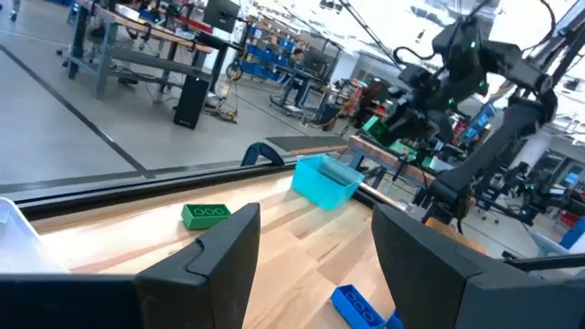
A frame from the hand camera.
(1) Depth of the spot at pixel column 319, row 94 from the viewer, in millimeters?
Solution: It's about 5214 mm away.
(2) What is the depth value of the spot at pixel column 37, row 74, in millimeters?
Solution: Roughly 2838 mm from the viewpoint.
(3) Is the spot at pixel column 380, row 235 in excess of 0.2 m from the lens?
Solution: No
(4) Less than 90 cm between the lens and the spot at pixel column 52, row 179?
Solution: No
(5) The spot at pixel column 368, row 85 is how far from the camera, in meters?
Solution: The spot at pixel column 368, row 85 sits about 4.883 m away.
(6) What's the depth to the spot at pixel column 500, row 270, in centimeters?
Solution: About 6.3 cm.
